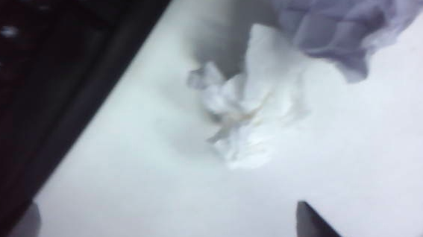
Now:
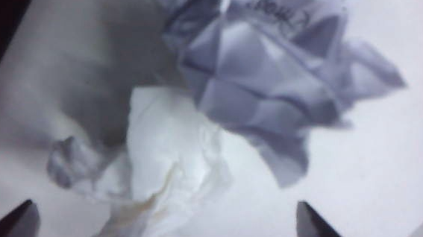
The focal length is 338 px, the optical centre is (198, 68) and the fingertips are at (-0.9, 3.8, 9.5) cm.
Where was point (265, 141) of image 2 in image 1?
[339, 59]
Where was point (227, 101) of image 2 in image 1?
[315, 29]
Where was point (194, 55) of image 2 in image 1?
[295, 1]
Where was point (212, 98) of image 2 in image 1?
[305, 29]
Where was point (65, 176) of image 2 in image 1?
[201, 83]
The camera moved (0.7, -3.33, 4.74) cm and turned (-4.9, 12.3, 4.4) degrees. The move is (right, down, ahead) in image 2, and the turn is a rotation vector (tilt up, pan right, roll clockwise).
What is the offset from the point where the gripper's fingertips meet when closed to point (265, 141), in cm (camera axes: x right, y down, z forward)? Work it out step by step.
In image 1: (339, 59)
Lens distortion: small
Corrected for the turn = (339, 59) rotated by (4.9, -12.3, -4.4) degrees = (258, 24)
Shift in y = 24 - 141 = -117 px
Pixels from centre = 24 - 68 = -44 px
Depth = (focal length * move down - pixels from centre * move ahead) / shift = (338 * (-3.33) - (-44) * 4.74) / (-117) = (-1125.54 - (-208.56)) / (-117) = -916.98 / (-117) = 7.8 cm
Right of the camera = (x - centre x) * depth / focal length = (265 - 198) * 7.8 / 338 = 1.5 cm
Down from the camera = (y - centre y) * depth / focal length = (141 - 68) * 7.8 / 338 = 1.7 cm
Offset = (right, down, depth) - fingertips = (1.5, 1.7, 7.8) - (-0.9, 3.8, 9.5) = (2.4, -2.1, -1.7) cm
Would the fingertips close on that exact spot? no
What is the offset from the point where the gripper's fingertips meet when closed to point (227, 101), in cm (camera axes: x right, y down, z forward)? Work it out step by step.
In image 1: (315, 29)
Lens distortion: small
Corrected for the turn = (315, 29) rotated by (4.9, -12.3, -4.4) degrees = (235, -4)
Shift in y = -4 - 101 = -105 px
Pixels from centre = -4 - 68 = -72 px
Depth = (focal length * move down - pixels from centre * move ahead) / shift = (338 * (-3.33) - (-72) * 4.74) / (-105) = (-1125.54 - (-341.28)) / (-105) = -784.26 / (-105) = 7.5 cm
Right of the camera = (x - centre x) * depth / focal length = (227 - 198) * 7.5 / 338 = 0.6 cm
Down from the camera = (y - centre y) * depth / focal length = (101 - 68) * 7.5 / 338 = 0.7 cm
Offset = (right, down, depth) - fingertips = (0.6, 0.7, 7.5) - (-0.9, 3.8, 9.5) = (1.5, -3.1, -2.0) cm
Would the fingertips close on that exact spot? no
